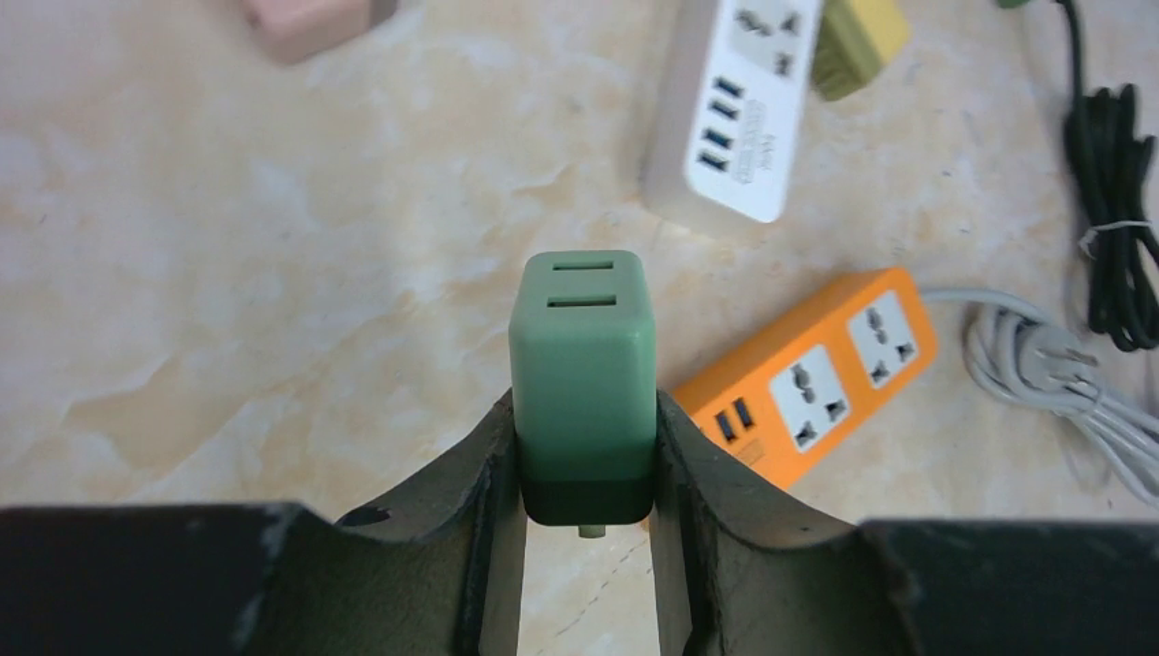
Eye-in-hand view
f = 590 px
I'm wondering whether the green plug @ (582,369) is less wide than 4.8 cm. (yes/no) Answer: yes
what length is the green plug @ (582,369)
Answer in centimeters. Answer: 5.5 cm
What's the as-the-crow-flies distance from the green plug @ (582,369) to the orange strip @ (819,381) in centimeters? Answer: 16.8 cm
